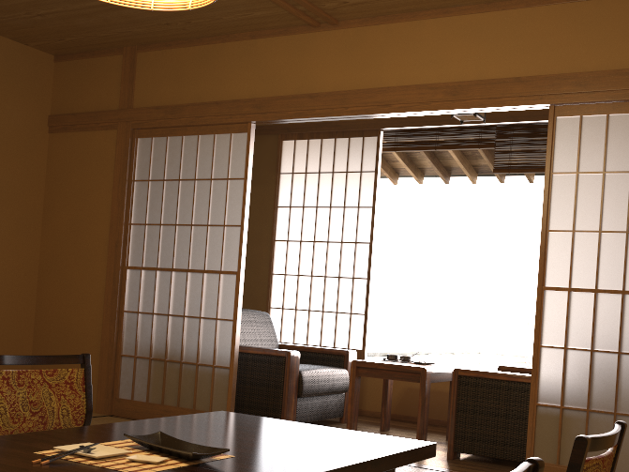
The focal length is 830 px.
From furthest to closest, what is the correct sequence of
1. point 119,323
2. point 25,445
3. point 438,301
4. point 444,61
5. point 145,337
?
1. point 438,301
2. point 145,337
3. point 119,323
4. point 444,61
5. point 25,445

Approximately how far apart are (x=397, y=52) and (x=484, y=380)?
1.91 metres

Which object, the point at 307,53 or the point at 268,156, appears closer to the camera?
the point at 307,53

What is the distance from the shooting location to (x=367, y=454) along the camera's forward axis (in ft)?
8.66

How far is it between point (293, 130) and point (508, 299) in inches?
245

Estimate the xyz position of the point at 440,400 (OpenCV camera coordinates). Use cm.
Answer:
(94, 123, 615)

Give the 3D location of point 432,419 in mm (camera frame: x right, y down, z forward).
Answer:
(890, 1387, 6158)

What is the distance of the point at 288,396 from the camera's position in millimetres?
5312

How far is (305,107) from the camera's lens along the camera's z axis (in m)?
5.02

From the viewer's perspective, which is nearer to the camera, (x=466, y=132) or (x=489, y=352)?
(x=466, y=132)

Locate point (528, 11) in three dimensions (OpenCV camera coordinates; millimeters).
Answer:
(1114, -1164, 4352)

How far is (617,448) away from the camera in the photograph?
7.75 feet

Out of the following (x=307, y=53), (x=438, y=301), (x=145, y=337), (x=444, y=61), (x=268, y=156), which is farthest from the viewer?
(x=438, y=301)

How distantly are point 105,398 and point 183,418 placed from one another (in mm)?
2648

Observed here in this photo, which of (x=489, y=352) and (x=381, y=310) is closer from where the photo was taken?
(x=489, y=352)

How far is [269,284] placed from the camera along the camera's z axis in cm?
711

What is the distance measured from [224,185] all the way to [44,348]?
3.45 m

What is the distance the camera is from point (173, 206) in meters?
9.28

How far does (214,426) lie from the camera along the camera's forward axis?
3051mm

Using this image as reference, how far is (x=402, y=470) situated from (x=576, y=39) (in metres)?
2.38

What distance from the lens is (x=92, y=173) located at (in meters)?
5.96

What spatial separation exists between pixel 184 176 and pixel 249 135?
4190mm

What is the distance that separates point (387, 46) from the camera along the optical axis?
479 cm
